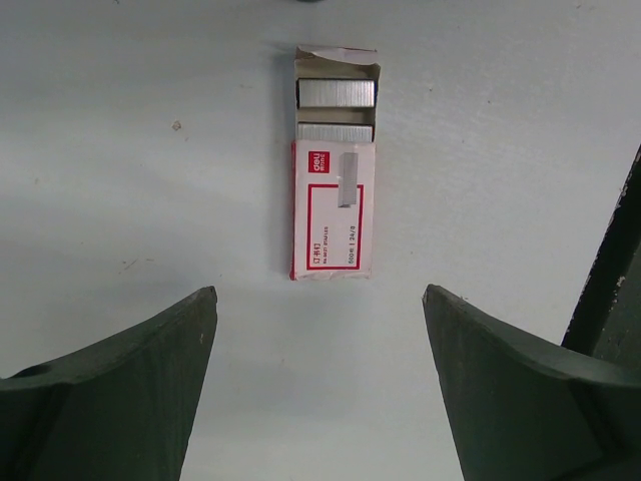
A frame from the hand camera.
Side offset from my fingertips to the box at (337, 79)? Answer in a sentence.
It comes to 8 mm to the right.

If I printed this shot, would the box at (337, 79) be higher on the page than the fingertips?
Yes.

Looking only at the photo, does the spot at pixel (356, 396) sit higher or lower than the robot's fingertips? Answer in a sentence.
In the photo, the spot at pixel (356, 396) appears lower than the robot's fingertips.

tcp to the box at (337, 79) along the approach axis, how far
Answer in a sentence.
It's 95 mm.

